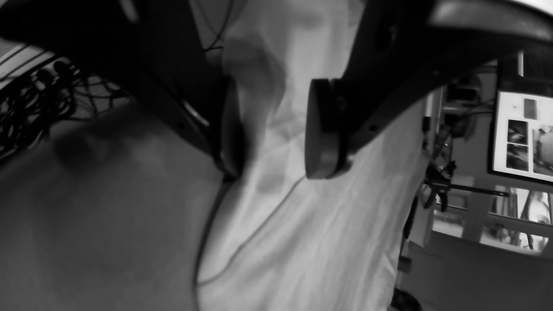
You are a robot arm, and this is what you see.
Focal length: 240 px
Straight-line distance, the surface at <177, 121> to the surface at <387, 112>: 6.3 centimetres.
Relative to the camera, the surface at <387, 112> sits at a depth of 7.0 centimetres.
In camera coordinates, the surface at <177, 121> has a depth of 7.2 centimetres.
